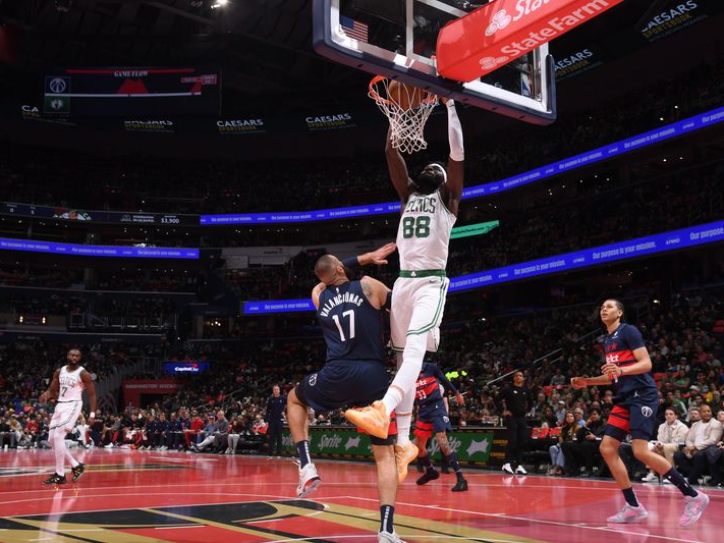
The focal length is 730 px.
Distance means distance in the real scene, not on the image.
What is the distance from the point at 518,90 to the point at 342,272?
2989 millimetres

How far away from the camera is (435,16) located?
290 inches

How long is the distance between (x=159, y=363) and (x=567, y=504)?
1411 inches

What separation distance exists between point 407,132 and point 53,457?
52.3 feet

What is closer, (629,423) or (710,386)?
(629,423)

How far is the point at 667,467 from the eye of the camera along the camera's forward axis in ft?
23.1

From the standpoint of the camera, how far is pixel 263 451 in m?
22.6

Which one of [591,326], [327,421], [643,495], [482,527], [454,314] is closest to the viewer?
[482,527]

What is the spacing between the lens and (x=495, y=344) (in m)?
30.3

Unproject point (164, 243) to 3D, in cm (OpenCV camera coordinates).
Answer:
(-1203, -168, 4499)

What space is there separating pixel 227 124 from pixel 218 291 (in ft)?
31.3

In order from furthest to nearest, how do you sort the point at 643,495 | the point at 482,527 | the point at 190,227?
the point at 190,227, the point at 643,495, the point at 482,527

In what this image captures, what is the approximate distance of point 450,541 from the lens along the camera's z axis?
223 inches

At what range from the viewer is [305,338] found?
136 feet

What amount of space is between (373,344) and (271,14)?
30.6 m

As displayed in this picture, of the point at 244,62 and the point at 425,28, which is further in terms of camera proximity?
the point at 244,62

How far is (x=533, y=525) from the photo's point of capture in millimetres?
6714

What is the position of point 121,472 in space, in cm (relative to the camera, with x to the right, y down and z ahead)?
(-449, 375, 1382)

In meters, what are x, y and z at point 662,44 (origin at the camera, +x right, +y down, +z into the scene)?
(13.41, -10.13, 32.40)

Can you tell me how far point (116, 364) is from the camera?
4056 centimetres

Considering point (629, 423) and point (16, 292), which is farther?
point (16, 292)

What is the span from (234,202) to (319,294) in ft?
128

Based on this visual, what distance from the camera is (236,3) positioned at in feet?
102
